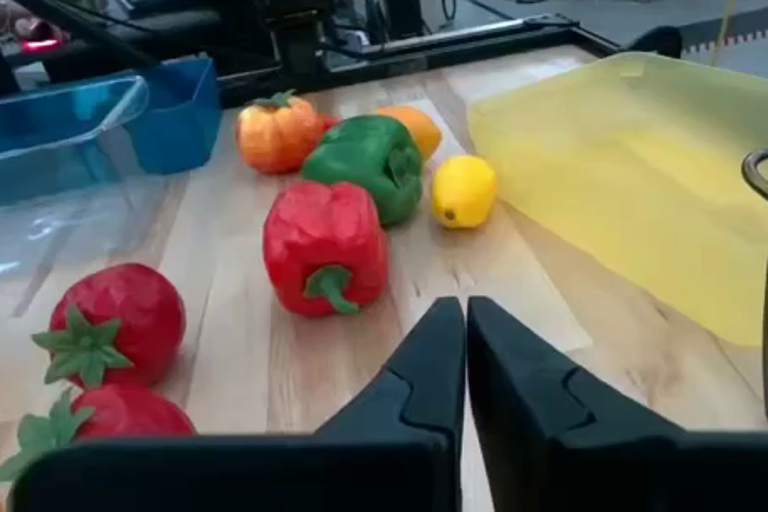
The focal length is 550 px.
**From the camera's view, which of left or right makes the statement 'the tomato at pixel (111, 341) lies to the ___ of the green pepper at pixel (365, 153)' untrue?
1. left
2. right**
2

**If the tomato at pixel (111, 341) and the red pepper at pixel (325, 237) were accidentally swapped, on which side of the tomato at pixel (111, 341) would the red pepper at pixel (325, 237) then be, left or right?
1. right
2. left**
2

